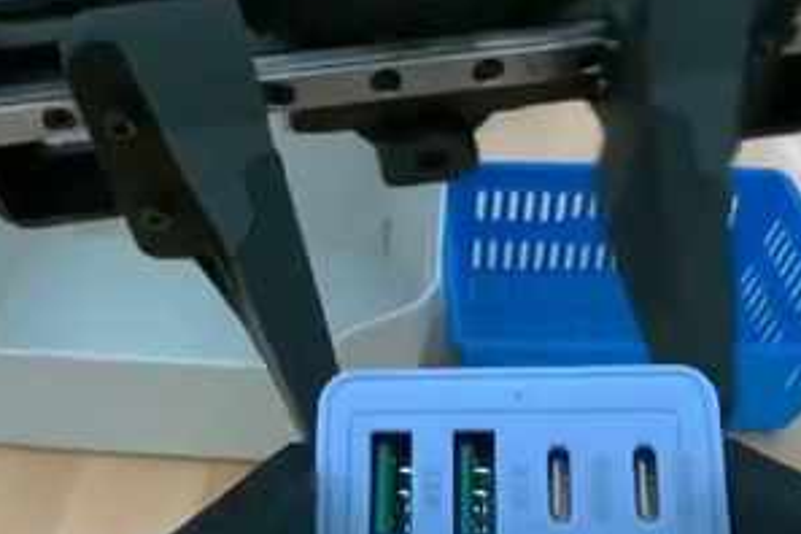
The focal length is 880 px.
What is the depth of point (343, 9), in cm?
15.9
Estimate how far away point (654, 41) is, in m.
0.144
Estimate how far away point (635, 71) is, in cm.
15.2
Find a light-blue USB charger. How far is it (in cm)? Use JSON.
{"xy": [527, 489], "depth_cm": 9.5}
